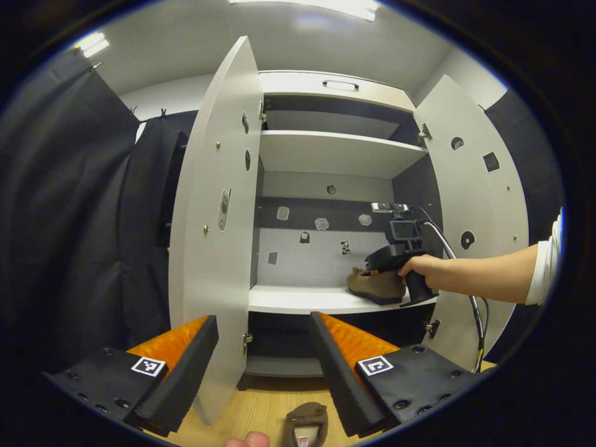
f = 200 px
* **depth order the surface at (391, 179) vs the surface at (188, 231) - farther:** The surface at (391, 179)
* **depth to the surface at (207, 297):** 0.159 m
* **the surface at (315, 370) z distance from camera:** 0.348 m
* **more remote of the surface at (257, 369) and the surface at (146, 169):** The surface at (146, 169)
* **range to the surface at (360, 259):** 0.679 m
* **3D distance between the surface at (146, 169) and the surface at (360, 259):** 1.101 m
* **the surface at (207, 297) to the surface at (315, 370) straight line:** 0.396 m
* **est. distance the surface at (188, 231) to the surface at (391, 179):** 0.764 m
